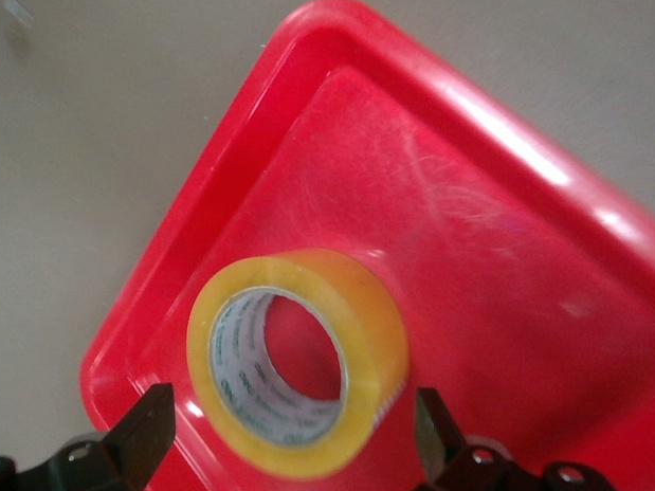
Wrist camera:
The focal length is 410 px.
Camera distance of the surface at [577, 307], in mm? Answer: I'd estimate 186 mm.
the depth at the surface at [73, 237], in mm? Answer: Roughly 343 mm.
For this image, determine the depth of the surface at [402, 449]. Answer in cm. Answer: Looks like 23.3 cm.
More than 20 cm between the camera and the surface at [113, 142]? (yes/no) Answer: yes
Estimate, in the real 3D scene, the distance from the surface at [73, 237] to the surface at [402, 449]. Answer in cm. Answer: ~30.6 cm
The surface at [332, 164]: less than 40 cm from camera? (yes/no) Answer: yes
